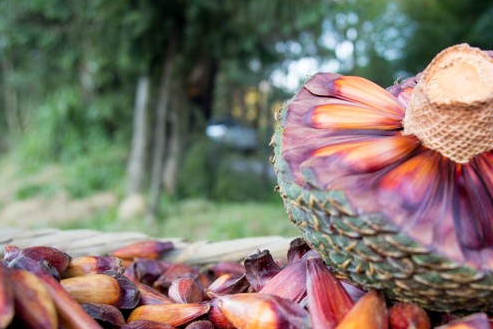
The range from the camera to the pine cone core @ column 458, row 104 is 28.1cm.
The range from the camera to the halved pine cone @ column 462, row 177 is 29.6cm.
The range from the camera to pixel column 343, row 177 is 27.7cm.
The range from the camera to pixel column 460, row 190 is 29.2cm.
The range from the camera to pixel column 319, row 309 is 29.4cm.
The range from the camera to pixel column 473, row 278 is 26.2cm.
